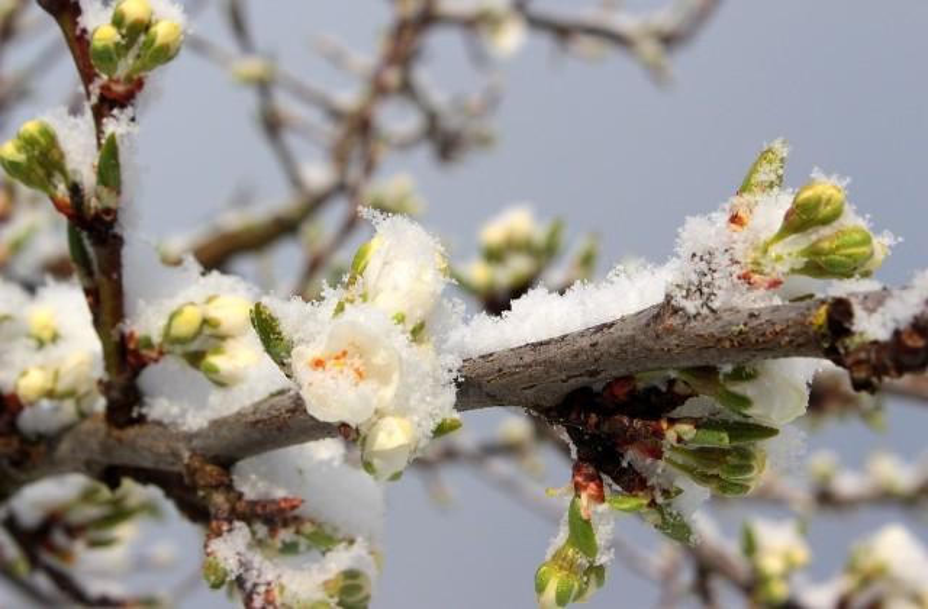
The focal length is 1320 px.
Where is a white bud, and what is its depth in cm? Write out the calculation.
Pixel: (347, 373)
Edges: (300, 389), (398, 355)
Apparent size = √((398 - 300)² + (389 - 355)²) = 104 px
Real size ≈ 1.1 cm
Distance = focal length · real size / apparent size = 1320 · 1.1 / 104 = 14.0 cm
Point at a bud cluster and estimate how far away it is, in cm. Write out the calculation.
Pixel: (371, 348)
Edges: (371, 212), (374, 476)
Apparent size = √((374 - 371)² + (476 - 212)²) = 264 px
Real size ≈ 2.9 cm
Distance = focal length · real size / apparent size = 1320 · 2.9 / 264 = 14.5 cm
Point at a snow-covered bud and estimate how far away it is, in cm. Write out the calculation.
Pixel: (400, 271)
Edges: (384, 222), (419, 322)
Apparent size = √((419 - 384)² + (322 - 222)²) = 106 px
Real size ≈ 1.2 cm
Distance = focal length · real size / apparent size = 1320 · 1.2 / 106 = 14.9 cm
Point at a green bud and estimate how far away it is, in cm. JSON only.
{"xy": [838, 254], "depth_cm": 14.1}
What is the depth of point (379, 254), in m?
0.152
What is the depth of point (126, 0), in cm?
17.2
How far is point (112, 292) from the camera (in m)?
0.184
